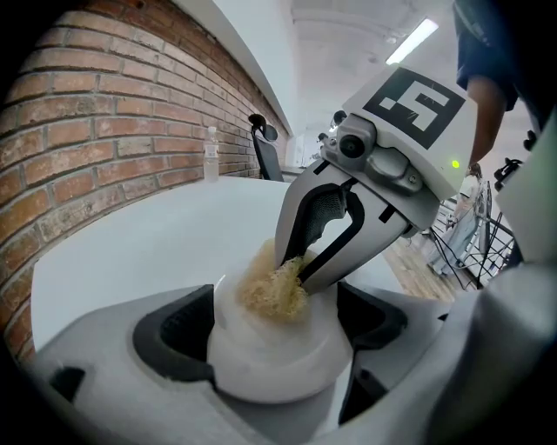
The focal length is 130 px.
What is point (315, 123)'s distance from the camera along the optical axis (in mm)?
2948

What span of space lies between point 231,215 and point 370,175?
0.812 feet

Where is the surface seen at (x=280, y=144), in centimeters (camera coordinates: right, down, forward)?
(5.1, -132.7, 209.6)

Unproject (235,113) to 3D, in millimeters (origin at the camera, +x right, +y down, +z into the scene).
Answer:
(-261, -668, 661)

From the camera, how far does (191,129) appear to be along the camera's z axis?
0.411 meters

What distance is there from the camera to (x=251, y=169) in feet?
3.647

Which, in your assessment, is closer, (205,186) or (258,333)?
(258,333)

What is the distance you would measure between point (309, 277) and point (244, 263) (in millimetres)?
82

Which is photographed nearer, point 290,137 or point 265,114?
point 265,114

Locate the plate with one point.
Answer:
(270, 369)

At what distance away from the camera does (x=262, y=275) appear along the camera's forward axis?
0.393 feet

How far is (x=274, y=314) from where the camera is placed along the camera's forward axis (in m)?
0.100

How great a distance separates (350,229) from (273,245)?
76 millimetres

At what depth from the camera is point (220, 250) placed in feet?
0.557

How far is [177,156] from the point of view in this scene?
1.278 ft

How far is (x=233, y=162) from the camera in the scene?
0.796 m

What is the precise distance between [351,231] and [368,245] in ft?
0.063

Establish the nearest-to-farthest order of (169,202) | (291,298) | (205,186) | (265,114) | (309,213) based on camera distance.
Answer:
(291,298)
(309,213)
(169,202)
(205,186)
(265,114)
